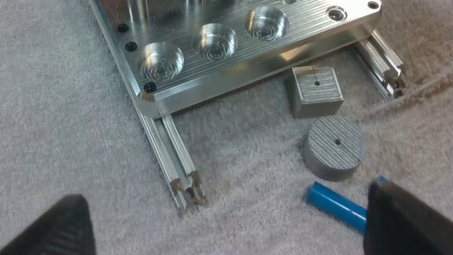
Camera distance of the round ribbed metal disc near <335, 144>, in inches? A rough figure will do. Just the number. 15
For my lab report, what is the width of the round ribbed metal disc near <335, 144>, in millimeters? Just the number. 46
